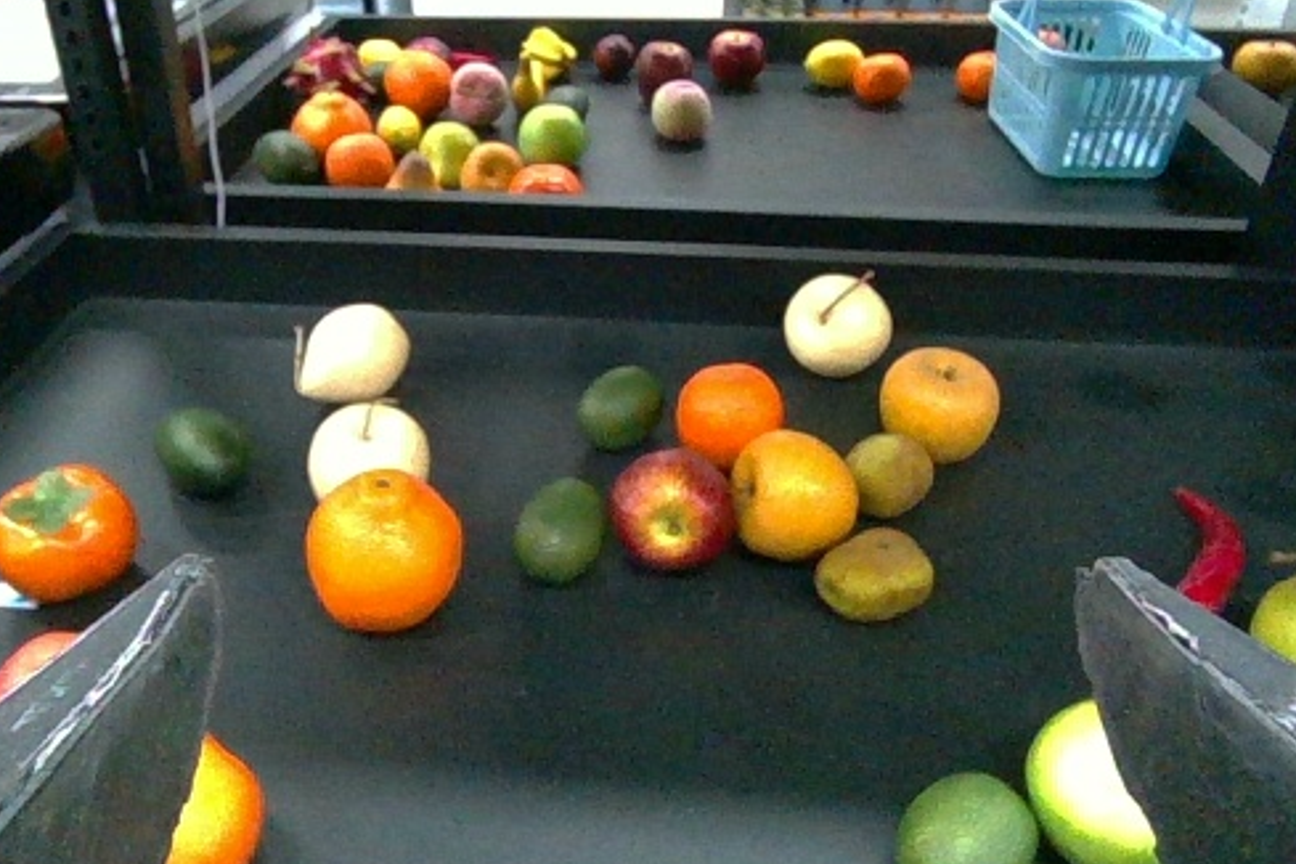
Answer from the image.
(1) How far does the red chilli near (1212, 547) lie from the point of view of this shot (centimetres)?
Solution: 71 centimetres.
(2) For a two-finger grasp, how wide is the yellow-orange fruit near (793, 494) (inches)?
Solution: 3 inches.
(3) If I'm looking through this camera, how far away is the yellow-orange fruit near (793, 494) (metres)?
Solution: 0.70 metres.
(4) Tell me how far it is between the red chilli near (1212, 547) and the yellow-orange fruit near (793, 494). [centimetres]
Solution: 29 centimetres.
